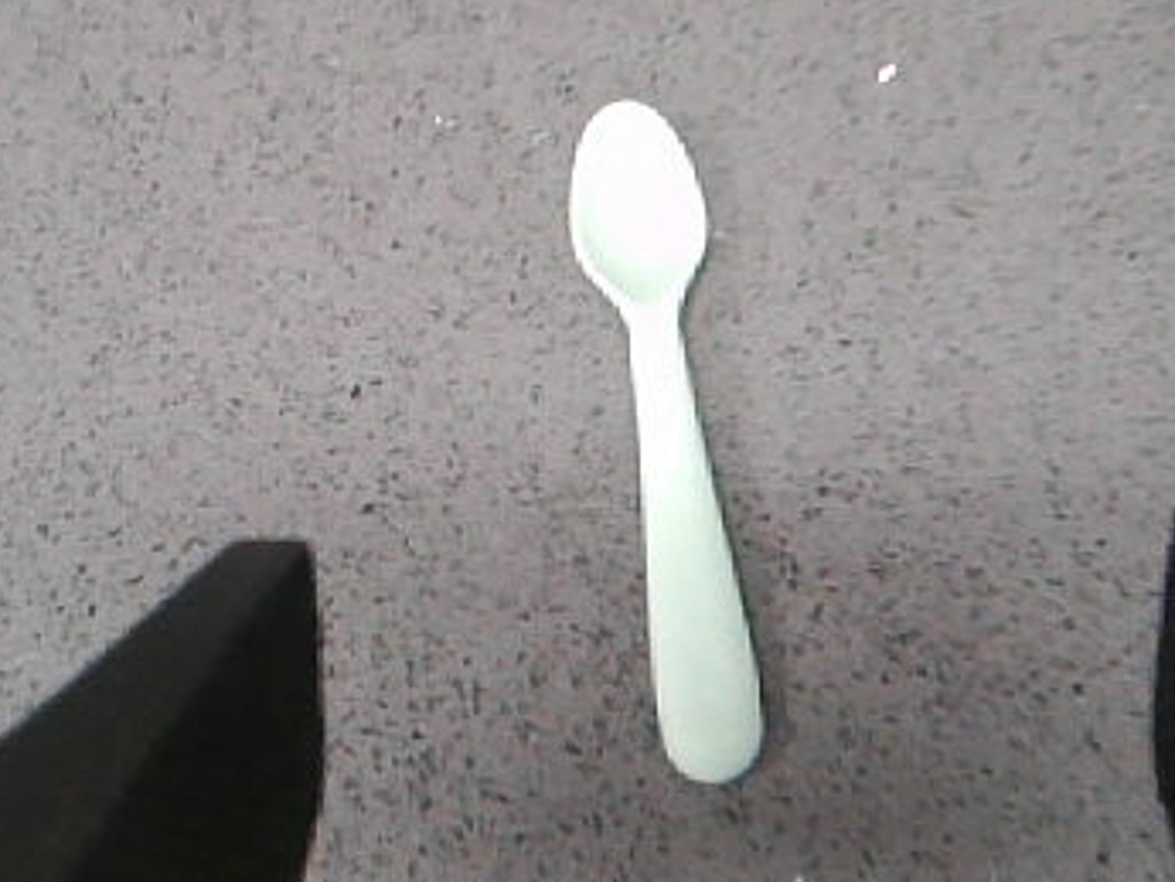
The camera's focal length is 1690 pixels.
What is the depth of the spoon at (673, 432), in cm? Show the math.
Real span ≈ 16.1 cm
Endpoints: (618, 103), (731, 778)
Apparent span = sqrt((731 - 618)^2 + (778 - 103)^2) = 684 px
Distance = focal length * real span / apparent span = 1690 * 16.1 / 684 = 39.8 cm
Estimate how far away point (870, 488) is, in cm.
39.1
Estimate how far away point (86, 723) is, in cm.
9.0
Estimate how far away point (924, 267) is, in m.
0.415
